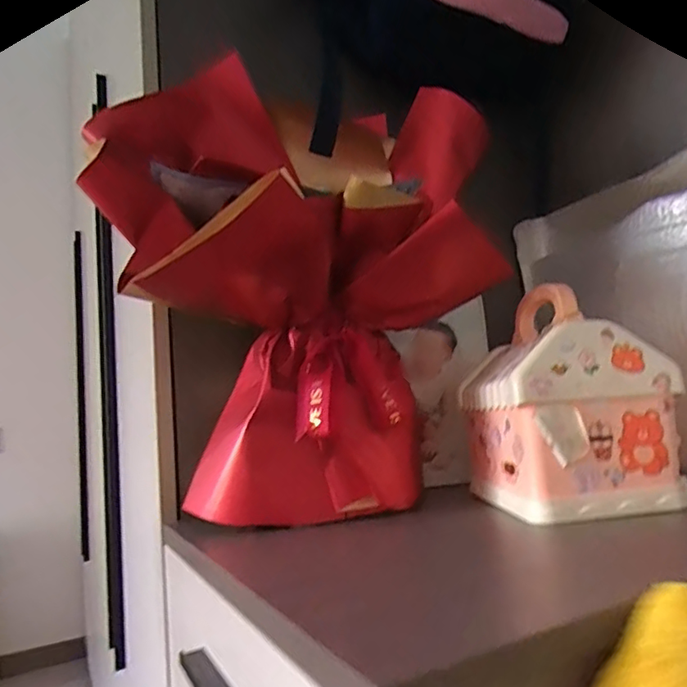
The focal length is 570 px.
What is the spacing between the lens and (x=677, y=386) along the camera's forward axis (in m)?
0.46

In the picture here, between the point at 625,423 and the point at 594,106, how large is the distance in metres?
0.52

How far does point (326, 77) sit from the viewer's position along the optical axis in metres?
0.55

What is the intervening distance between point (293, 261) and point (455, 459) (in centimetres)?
34.4

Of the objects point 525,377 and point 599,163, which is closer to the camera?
point 525,377

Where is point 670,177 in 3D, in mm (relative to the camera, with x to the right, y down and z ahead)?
(362, -184, 628)

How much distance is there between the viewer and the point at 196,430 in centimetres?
68.0

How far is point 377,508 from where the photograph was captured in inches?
20.60

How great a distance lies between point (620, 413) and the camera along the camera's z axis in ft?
1.49

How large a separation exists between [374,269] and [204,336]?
23.1 cm

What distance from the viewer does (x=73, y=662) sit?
75.50 inches

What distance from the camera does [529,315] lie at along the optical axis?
1.912ft

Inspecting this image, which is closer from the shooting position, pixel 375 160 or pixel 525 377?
pixel 525 377

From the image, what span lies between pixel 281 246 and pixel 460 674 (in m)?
0.34

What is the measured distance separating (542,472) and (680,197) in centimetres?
33.4

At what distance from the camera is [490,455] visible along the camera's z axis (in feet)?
1.74

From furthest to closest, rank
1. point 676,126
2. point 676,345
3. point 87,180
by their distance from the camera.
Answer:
point 676,126
point 676,345
point 87,180

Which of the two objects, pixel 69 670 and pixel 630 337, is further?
pixel 69 670

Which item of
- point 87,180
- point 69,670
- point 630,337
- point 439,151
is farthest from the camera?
point 69,670

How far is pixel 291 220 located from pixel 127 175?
167 millimetres

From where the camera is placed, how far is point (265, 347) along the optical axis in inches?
21.09

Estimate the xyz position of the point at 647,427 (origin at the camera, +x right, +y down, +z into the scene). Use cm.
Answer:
(24.4, 6.8, 45.5)

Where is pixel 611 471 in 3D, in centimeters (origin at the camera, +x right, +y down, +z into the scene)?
(21.2, 10.1, 44.9)
